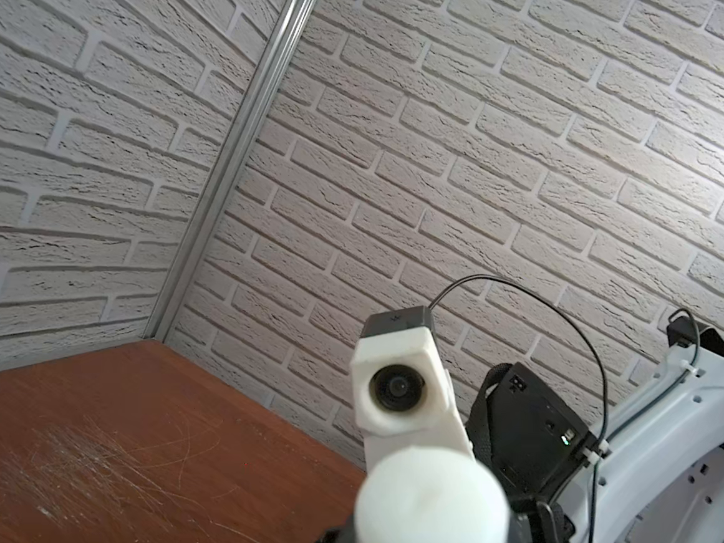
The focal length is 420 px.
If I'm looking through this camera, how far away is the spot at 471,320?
71.2 centimeters
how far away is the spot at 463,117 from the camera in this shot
70.5 centimeters
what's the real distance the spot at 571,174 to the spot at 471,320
28.5 centimeters
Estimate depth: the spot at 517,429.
23.9 centimeters
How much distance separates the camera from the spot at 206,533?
48.3 centimeters
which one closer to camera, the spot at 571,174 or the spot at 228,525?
the spot at 228,525
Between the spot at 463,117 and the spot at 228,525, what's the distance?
64.0 centimeters
